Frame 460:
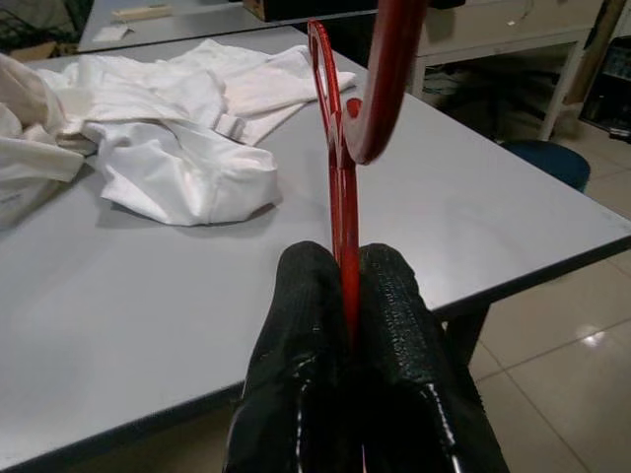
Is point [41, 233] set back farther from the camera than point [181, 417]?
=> Yes.
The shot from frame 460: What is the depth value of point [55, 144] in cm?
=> The depth is 34.0 cm.
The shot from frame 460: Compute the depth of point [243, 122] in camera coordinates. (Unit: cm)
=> Somewhere near 37.9 cm.
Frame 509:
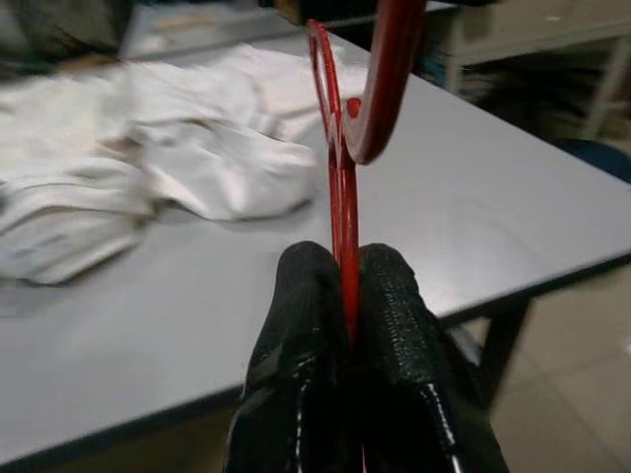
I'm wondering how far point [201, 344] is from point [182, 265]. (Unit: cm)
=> Approximately 6.9 cm.
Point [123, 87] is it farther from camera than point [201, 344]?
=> Yes.
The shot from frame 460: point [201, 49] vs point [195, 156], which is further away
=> Point [201, 49] is deeper.
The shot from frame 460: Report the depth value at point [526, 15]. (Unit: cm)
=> It's 93.3 cm away.
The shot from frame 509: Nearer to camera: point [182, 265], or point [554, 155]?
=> Point [182, 265] is closest.
